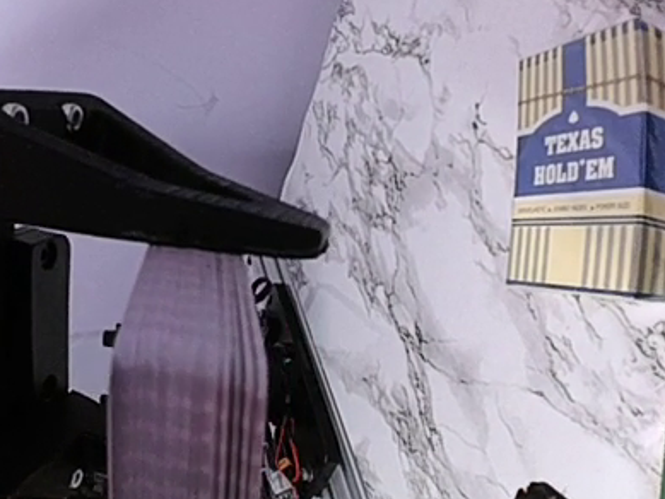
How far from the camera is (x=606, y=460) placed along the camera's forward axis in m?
0.184

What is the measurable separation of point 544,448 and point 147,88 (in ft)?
1.515

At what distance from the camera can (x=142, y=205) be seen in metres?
0.093

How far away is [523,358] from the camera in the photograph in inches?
9.23

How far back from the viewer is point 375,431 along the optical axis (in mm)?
343

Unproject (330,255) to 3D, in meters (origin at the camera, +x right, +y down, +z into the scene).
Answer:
(-0.001, 0.004, 0.441)

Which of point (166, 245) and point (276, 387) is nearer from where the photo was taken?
point (166, 245)

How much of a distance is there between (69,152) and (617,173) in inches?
6.26

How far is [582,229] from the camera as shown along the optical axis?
18.6 centimetres

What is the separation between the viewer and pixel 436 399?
28.9cm

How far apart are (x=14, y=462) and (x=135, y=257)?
529mm

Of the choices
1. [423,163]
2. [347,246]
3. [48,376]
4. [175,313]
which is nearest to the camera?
[175,313]

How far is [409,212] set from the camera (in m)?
0.339

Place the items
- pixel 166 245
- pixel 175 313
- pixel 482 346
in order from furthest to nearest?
1. pixel 482 346
2. pixel 166 245
3. pixel 175 313

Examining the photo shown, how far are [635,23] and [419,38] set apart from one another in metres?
0.190

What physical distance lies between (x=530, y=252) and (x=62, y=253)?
0.519 feet

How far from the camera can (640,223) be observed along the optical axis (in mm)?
164

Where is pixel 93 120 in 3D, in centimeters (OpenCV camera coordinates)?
(-5.4, -3.0, 12.5)

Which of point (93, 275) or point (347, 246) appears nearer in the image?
point (347, 246)

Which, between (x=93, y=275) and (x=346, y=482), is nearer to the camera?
(x=346, y=482)

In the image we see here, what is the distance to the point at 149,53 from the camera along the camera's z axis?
50.2 centimetres

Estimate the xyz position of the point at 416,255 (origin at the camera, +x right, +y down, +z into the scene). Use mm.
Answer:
(47, 3, 326)

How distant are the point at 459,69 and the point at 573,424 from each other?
189mm
